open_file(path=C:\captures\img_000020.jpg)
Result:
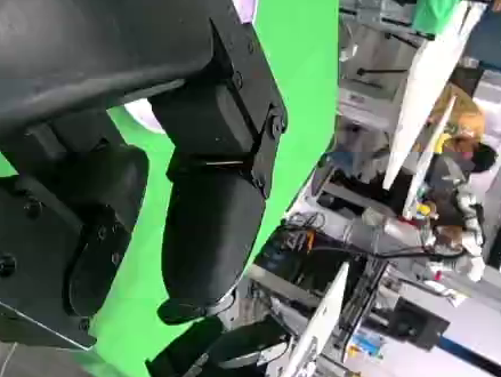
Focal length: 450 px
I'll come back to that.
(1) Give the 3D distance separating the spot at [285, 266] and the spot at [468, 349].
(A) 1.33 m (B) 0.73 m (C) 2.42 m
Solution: (A) 1.33 m
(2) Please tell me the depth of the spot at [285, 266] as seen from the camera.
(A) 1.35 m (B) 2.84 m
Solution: (B) 2.84 m
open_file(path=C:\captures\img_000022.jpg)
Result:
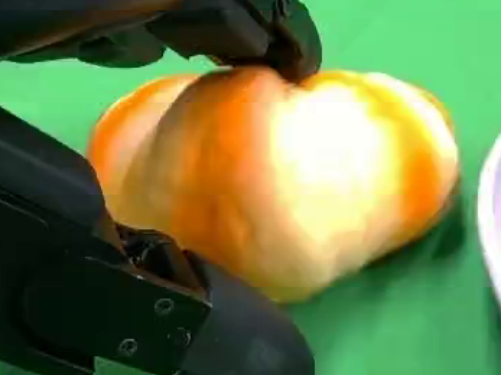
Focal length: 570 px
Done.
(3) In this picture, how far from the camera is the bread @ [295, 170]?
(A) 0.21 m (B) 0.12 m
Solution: (B) 0.12 m
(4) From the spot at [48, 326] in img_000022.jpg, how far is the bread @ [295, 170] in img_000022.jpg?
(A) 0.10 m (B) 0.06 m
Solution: (B) 0.06 m
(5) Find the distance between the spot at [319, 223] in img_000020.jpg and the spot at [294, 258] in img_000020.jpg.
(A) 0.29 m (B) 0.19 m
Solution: (A) 0.29 m
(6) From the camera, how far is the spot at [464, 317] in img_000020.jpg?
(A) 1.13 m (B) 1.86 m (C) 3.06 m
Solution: (C) 3.06 m
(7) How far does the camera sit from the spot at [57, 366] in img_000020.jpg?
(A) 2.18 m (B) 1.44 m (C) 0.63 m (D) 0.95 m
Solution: (B) 1.44 m
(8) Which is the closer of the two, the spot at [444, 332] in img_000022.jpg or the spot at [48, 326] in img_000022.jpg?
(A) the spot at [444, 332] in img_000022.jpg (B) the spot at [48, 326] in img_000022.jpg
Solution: (B) the spot at [48, 326] in img_000022.jpg
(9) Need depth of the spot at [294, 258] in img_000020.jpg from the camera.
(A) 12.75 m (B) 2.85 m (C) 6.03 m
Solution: (B) 2.85 m
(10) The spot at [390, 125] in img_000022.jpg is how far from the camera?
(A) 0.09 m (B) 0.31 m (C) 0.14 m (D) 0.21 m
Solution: (C) 0.14 m
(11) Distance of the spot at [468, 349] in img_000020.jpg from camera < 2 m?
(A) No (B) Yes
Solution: (A) No
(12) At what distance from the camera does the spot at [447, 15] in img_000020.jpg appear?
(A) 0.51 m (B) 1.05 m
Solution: (B) 1.05 m
